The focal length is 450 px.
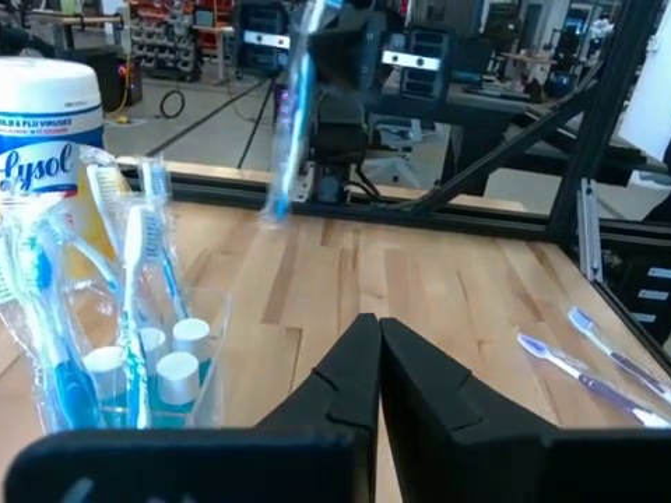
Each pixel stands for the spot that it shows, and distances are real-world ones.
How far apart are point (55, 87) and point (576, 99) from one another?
0.61 meters

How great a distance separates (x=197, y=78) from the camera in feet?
15.77

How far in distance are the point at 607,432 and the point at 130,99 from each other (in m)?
4.92

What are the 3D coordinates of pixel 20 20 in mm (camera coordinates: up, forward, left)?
(1825, 3554, 2488)

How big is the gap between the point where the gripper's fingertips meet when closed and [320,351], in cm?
32.4

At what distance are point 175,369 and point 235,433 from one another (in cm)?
23.6

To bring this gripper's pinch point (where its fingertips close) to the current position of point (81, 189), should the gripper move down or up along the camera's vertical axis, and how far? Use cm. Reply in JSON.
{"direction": "up", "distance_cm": 7.9}

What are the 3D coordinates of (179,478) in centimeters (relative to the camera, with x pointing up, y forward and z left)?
(-1.8, 3.6, 1.3)

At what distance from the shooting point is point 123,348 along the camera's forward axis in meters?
0.23

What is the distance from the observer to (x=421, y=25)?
0.35 meters

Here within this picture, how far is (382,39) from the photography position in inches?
13.94

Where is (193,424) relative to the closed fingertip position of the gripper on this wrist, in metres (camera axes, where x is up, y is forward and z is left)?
(-0.076, 0.140, 0.089)

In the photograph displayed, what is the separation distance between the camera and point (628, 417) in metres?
0.38

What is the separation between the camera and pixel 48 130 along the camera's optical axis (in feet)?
1.27

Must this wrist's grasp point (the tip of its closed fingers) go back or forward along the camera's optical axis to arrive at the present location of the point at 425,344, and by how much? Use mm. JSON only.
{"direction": "back", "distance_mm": 20}

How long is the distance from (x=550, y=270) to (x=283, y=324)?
1.265 feet

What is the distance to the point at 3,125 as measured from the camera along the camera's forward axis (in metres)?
0.38

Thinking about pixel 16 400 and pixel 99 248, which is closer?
pixel 16 400

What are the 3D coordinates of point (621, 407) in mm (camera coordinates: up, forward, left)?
(-137, 393, -252)

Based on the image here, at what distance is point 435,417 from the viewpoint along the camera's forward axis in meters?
0.06

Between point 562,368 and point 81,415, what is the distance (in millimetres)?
406

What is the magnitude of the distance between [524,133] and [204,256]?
467 millimetres

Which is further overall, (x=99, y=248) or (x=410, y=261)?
(x=410, y=261)

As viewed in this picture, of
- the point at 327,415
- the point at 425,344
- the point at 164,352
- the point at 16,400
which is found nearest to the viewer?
the point at 327,415

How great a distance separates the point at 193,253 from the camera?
0.56 metres

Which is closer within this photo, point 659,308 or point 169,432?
point 169,432

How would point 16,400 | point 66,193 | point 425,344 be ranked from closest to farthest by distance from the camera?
point 425,344
point 16,400
point 66,193
